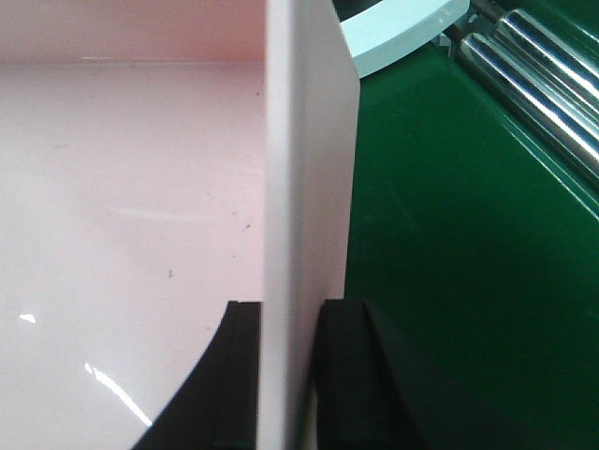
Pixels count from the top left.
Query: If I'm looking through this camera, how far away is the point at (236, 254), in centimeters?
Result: 19.4 cm
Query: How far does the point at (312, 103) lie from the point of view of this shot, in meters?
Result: 0.108 m
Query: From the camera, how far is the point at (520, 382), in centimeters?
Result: 30.5 cm
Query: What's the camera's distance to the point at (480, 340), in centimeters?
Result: 32.0 cm
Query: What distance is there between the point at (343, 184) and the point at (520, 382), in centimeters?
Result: 22.4 cm
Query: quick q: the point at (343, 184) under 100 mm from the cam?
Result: no
